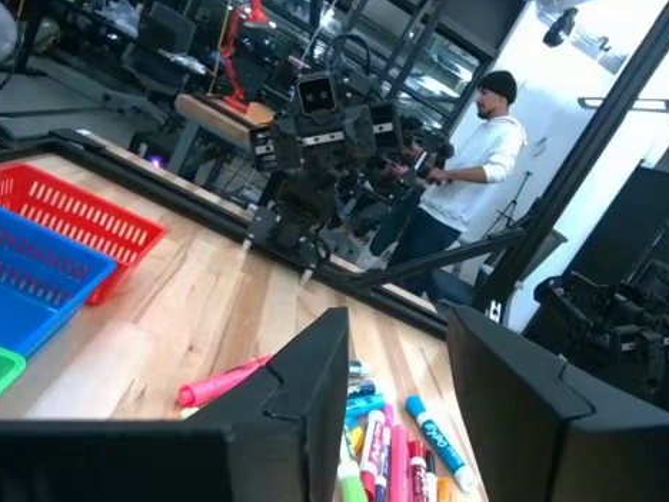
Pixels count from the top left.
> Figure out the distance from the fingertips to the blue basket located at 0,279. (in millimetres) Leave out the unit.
389
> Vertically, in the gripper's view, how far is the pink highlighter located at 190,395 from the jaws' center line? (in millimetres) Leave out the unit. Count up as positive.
-170
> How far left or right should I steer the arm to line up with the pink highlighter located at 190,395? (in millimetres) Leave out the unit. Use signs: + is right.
-140
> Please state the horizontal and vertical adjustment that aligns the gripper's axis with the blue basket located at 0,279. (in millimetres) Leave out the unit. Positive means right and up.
-296, -91
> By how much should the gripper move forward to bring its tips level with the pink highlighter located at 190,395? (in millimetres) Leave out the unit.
196
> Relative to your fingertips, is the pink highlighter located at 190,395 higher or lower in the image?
lower
